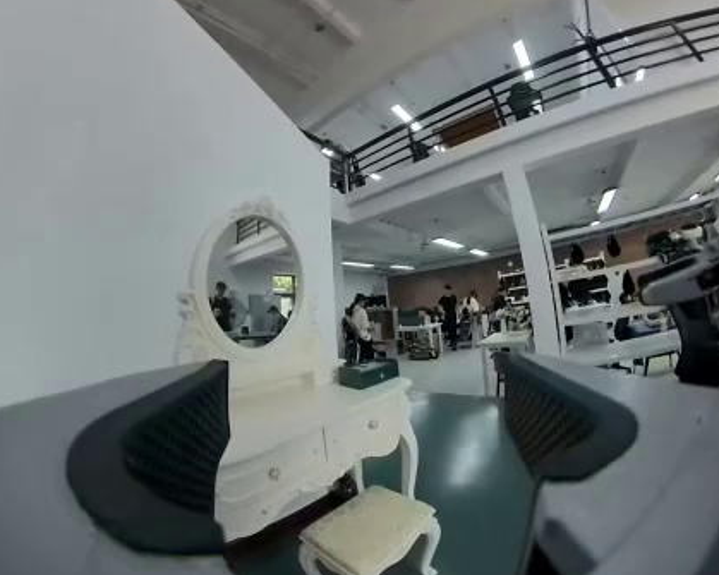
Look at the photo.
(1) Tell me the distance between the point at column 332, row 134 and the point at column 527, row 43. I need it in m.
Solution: Roughly 4.5 metres.
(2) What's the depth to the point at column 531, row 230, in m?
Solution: Roughly 2.2 metres.
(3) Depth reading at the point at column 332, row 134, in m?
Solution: Roughly 5.4 metres.
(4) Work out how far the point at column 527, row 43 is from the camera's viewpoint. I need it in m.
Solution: Roughly 2.7 metres.
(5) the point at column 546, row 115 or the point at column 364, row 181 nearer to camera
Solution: The point at column 546, row 115.
